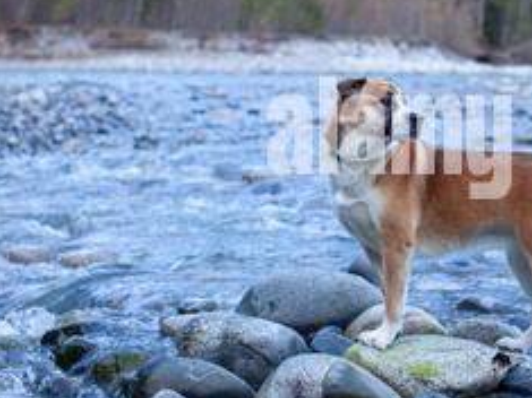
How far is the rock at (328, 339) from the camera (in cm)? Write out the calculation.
Edges: (309, 341), (352, 341)
Physical size ≈ 24.0 cm
Size in the image = 352 - 309 = 43 px
Focal length ≈ 1070 px
Distance from the camera = focal length * physical size / size in the image = 1070 * 24.0 / 43 = 597.2 cm
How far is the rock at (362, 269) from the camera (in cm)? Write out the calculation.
Edges: (346, 267), (379, 282)
Physical size ≈ 27.0 cm
Size in the image = sqrt((379 - 346)^2 + (282 - 267)^2) = 36 px
Distance from the camera = focal length * physical size / size in the image = 1070 * 27.0 / 36 = 802.5 cm
